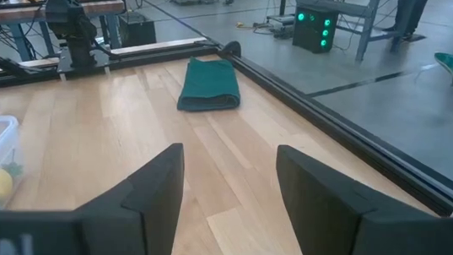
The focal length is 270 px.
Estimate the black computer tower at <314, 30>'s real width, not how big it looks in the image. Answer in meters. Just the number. 0.465
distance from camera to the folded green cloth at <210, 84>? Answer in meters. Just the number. 0.575
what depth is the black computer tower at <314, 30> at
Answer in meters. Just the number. 3.088
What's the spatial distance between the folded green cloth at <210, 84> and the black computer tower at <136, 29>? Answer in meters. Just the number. 1.961
